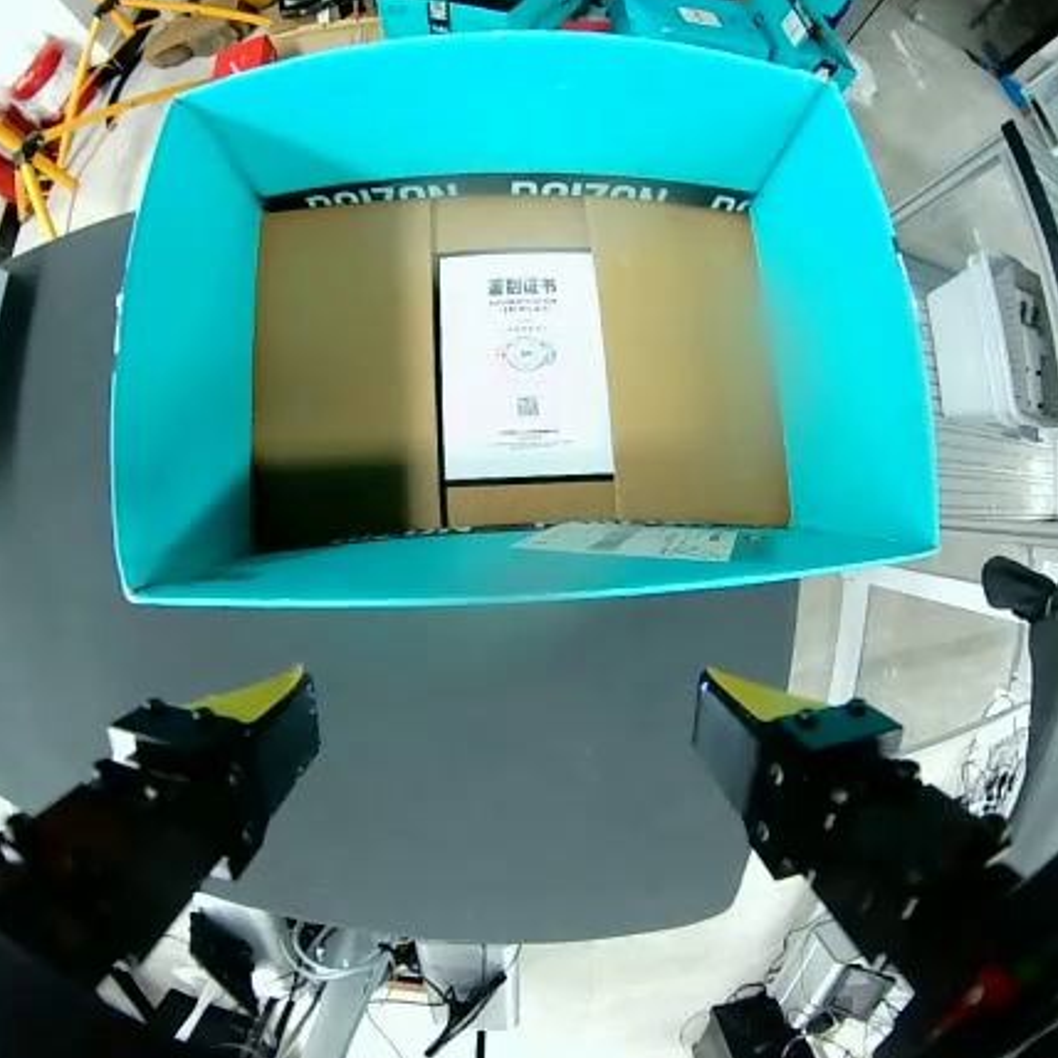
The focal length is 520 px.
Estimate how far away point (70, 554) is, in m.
0.347
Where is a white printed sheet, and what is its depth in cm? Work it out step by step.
Position in the image: (517, 359)
Opposite edges: (438, 370), (604, 365)
Span in pixels = √((604 - 438)² + (370 - 365)²) = 166 px
Actual span ≈ 11.3 cm
Depth = focal length × actual span / span in pixels = 520 × 11.3 / 166 = 35.4 cm
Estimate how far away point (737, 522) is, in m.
0.343
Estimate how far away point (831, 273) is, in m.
0.254
